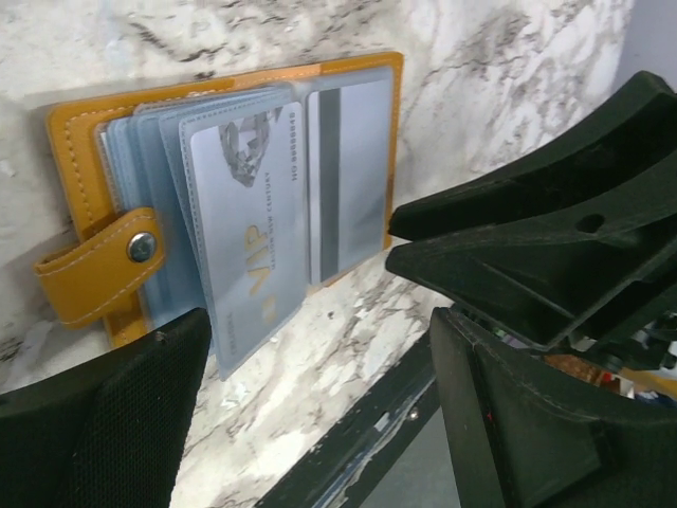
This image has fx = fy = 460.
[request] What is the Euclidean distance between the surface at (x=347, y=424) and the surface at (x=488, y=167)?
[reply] 8.5 inches
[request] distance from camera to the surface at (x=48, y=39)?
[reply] 4.5 inches
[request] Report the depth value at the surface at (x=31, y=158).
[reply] 4.7 inches
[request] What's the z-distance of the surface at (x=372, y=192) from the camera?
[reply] 8.9 inches
